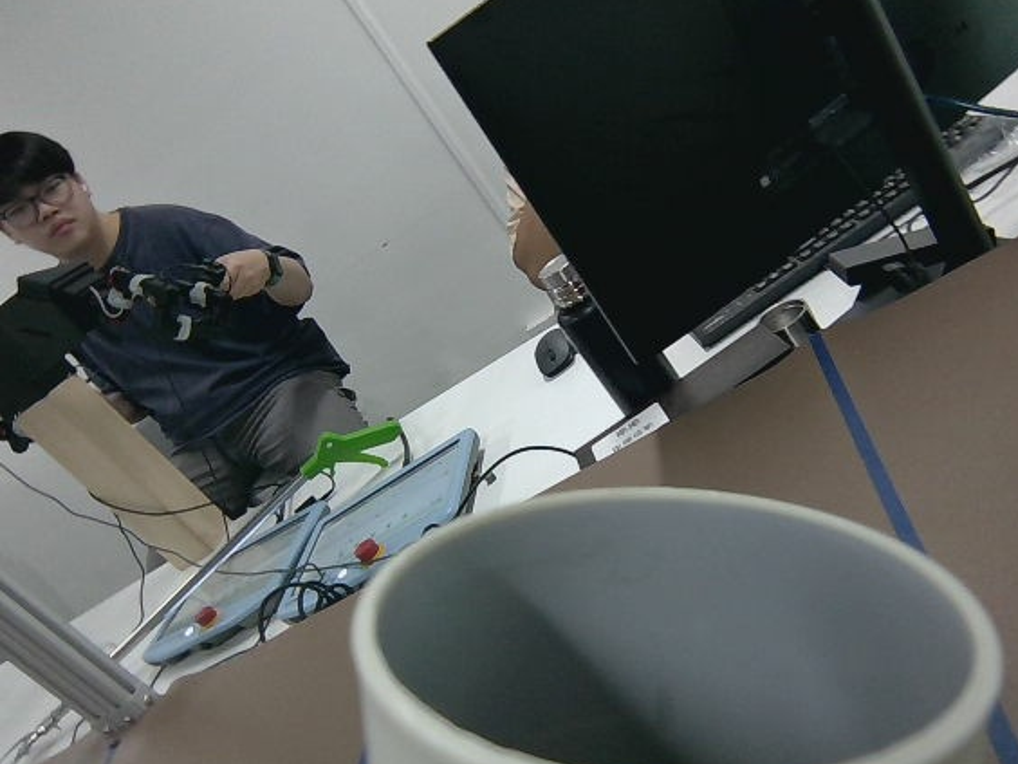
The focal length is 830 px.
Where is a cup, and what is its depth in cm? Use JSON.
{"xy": [643, 665], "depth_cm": 15.5}
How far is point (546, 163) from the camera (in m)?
0.656
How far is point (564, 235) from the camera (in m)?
0.682
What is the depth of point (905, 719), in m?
0.126
